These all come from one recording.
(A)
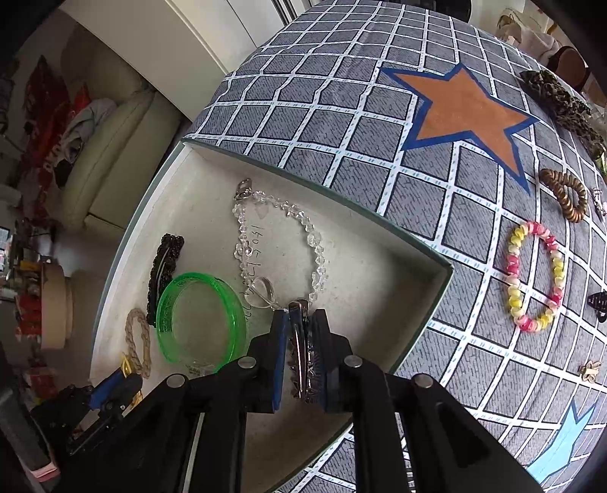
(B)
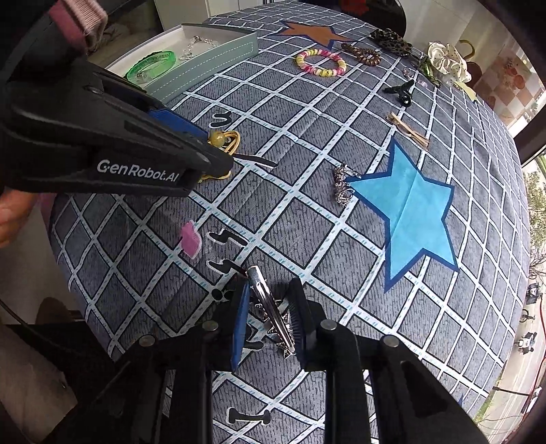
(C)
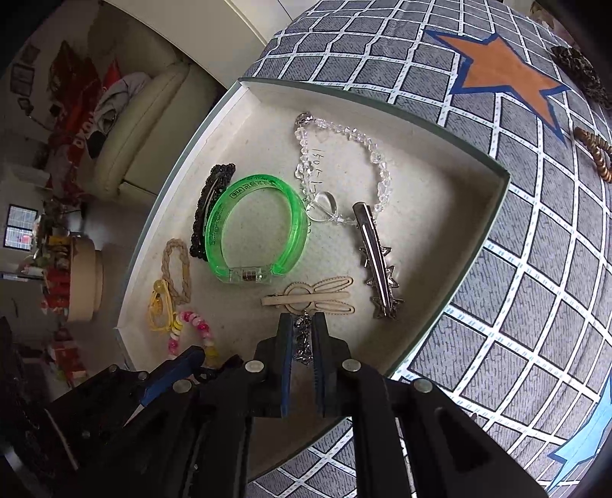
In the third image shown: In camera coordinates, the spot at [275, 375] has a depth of 8 cm.
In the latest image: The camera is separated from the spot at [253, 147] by 17 cm.
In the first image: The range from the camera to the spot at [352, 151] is 15 cm.
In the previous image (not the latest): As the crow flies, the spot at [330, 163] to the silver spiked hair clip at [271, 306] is 11 cm.
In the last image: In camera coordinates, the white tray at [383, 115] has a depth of 11 cm.
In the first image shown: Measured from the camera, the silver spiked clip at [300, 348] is 12 cm away.
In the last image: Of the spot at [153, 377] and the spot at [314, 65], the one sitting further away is the spot at [314, 65].
